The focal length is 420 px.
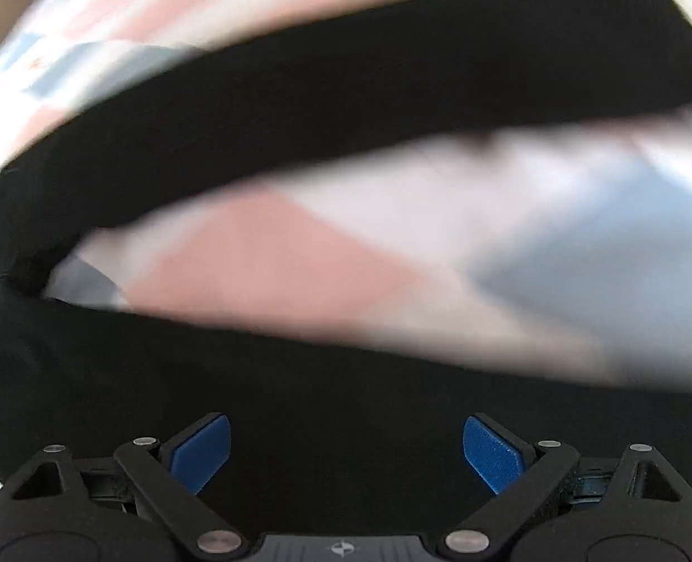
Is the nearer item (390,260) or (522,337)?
(522,337)

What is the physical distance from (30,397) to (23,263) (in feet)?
0.418

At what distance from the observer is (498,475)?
98 millimetres

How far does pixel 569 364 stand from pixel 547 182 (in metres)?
0.096

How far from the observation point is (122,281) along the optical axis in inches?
10.76

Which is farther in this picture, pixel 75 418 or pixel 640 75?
pixel 75 418

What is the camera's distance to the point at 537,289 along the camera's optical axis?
0.194 metres

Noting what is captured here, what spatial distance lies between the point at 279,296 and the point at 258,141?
4.15 inches

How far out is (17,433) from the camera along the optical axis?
24.7cm

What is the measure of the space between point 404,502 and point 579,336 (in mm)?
114

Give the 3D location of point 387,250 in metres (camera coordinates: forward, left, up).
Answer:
(0.222, -0.022, 0.016)

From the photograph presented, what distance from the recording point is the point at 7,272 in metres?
0.297

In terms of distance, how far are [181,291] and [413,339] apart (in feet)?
0.482

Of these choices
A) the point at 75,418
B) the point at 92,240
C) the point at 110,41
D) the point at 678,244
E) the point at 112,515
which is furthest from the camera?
the point at 110,41

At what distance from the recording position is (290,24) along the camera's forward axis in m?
0.324

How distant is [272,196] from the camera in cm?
24.8

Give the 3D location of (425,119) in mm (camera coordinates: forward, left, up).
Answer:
(228, -46, 95)

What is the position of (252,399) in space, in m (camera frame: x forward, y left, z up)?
(0.198, 0.047, -0.058)

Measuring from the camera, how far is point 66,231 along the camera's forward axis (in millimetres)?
298

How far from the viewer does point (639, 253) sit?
0.578ft

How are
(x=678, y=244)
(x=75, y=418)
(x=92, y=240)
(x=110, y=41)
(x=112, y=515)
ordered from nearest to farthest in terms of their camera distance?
1. (x=112, y=515)
2. (x=678, y=244)
3. (x=75, y=418)
4. (x=92, y=240)
5. (x=110, y=41)

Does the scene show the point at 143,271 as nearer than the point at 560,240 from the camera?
No
